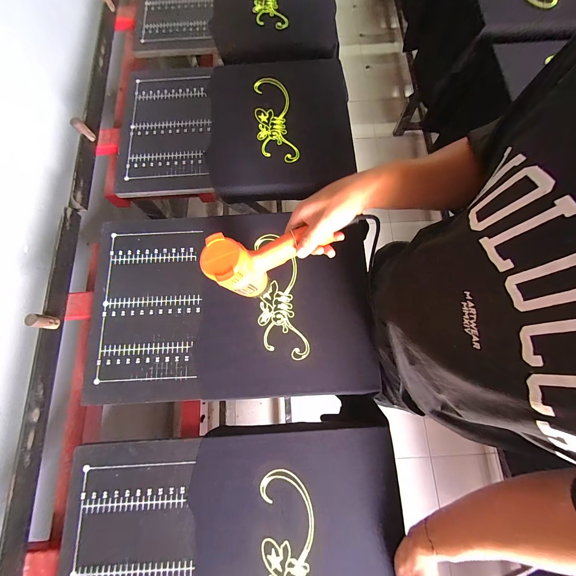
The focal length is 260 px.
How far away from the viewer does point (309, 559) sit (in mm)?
455

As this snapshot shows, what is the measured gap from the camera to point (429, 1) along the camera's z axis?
1.104 metres

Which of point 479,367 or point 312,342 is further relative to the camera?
point 312,342

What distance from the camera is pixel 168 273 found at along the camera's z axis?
58.9 cm

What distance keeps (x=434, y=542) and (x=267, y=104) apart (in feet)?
3.240

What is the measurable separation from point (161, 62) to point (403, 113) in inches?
56.09

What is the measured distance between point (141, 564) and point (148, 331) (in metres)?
0.401

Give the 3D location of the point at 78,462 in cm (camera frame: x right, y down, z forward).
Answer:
(-39.3, 32.7, 49.3)

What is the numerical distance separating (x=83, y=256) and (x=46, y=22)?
2.512 feet

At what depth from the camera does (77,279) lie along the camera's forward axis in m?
0.800

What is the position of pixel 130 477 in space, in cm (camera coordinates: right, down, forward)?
(-29.3, 35.2, 48.8)

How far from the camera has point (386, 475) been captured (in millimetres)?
475

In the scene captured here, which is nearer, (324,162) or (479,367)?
(479,367)

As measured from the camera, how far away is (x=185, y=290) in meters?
0.578

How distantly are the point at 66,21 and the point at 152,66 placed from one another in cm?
42.3

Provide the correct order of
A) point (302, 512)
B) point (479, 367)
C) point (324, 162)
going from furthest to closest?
point (324, 162)
point (302, 512)
point (479, 367)

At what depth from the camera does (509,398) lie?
231mm

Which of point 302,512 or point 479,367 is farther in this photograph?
point 302,512

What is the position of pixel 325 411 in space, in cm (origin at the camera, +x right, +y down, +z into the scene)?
(11.2, 36.5, 77.7)

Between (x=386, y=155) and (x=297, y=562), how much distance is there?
2119mm

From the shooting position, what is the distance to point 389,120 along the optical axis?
191.2 cm

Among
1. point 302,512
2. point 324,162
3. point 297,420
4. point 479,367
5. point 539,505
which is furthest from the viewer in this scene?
point 297,420

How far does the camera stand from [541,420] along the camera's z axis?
210mm
